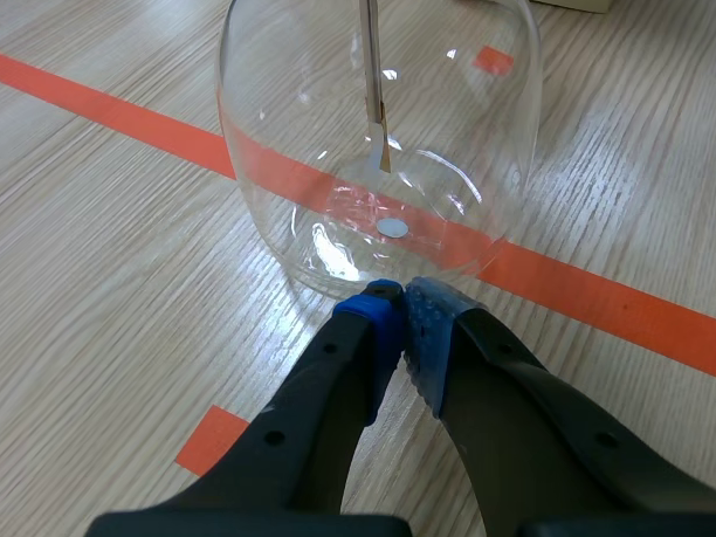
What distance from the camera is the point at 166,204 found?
7.98 inches

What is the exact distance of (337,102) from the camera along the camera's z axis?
22.6cm

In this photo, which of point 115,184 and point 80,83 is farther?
point 80,83

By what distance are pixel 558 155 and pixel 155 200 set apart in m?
0.174

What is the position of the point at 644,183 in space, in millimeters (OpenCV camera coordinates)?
(111, -33, 175)

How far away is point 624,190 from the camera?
0.175 metres

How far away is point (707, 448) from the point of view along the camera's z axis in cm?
12.1

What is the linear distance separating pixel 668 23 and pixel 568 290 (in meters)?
0.174

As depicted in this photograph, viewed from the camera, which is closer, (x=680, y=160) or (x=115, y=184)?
(x=680, y=160)

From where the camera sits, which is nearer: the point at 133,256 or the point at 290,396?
the point at 290,396

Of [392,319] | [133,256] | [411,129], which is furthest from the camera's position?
[411,129]

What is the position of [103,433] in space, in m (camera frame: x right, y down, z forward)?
(-0.082, 0.053, 0.147)

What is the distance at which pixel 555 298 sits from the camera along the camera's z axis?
0.501 feet

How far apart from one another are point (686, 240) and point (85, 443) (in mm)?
214

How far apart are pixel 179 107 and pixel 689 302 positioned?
0.243 m

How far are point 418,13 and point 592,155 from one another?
14.0 centimetres

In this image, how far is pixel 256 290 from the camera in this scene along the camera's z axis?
17.1 cm

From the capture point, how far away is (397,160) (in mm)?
198

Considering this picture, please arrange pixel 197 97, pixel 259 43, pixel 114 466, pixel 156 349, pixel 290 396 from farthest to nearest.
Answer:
1. pixel 259 43
2. pixel 197 97
3. pixel 156 349
4. pixel 114 466
5. pixel 290 396

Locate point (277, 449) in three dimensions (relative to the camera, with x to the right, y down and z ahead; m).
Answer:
(-0.011, 0.026, 0.065)

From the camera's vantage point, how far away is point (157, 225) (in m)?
0.197

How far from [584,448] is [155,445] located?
12.8 cm

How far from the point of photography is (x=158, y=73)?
0.870 ft
